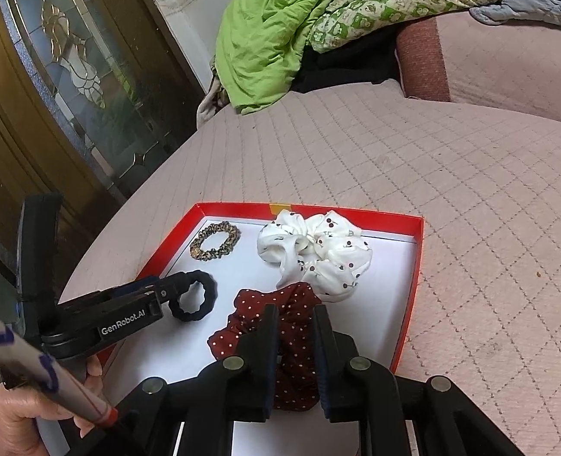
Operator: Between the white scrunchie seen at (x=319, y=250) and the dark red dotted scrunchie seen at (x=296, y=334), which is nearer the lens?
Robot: dark red dotted scrunchie
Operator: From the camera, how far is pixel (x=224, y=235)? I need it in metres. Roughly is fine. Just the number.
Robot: 0.29
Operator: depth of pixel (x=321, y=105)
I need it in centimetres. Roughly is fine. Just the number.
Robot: 47
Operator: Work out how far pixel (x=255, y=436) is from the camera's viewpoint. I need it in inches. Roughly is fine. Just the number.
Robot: 5
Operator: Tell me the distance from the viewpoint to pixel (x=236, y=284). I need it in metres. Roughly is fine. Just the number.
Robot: 0.24
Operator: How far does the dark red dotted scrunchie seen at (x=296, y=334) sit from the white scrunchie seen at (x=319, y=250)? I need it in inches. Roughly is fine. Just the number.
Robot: 3
